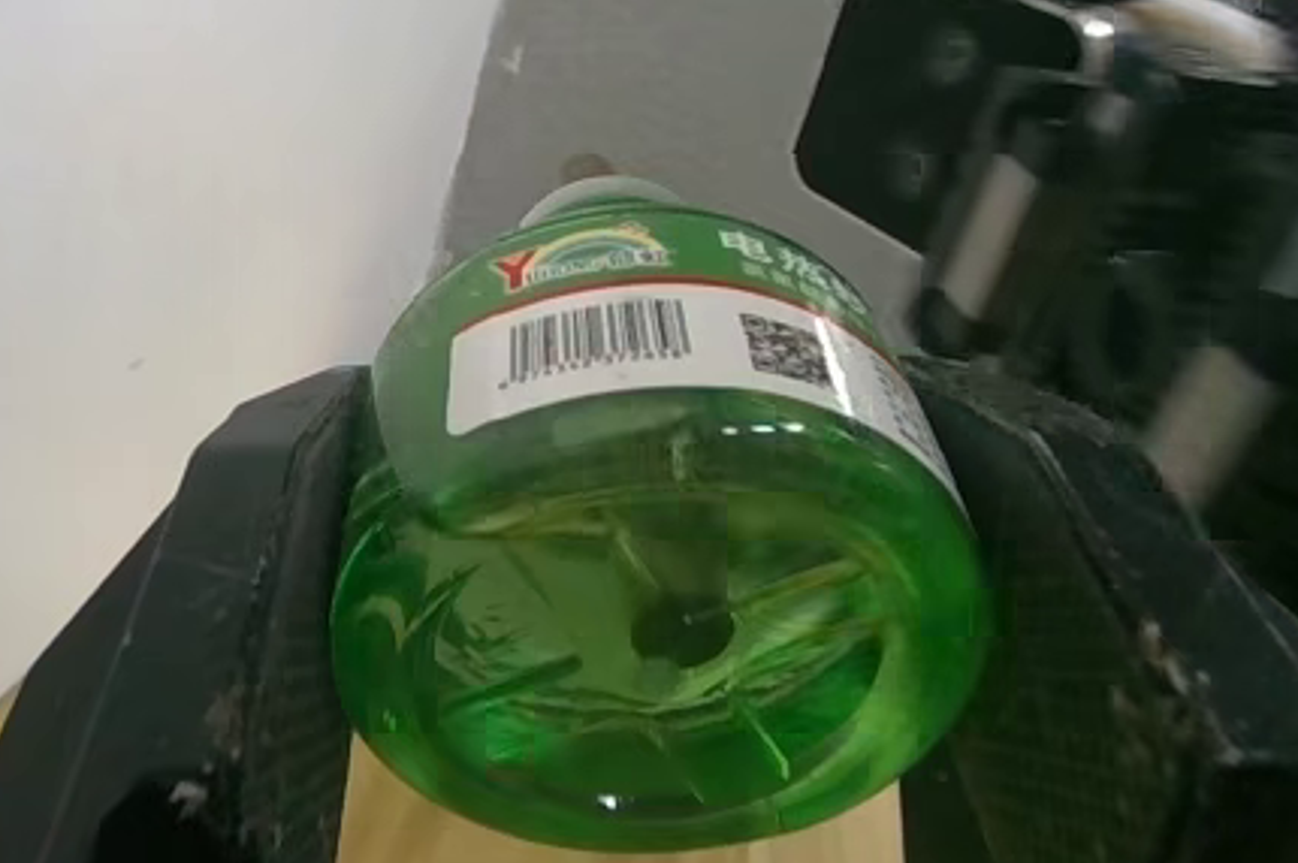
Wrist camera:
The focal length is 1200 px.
I'd like to know the width of the bottle. (in cm) Digits only. Answer: 4.1
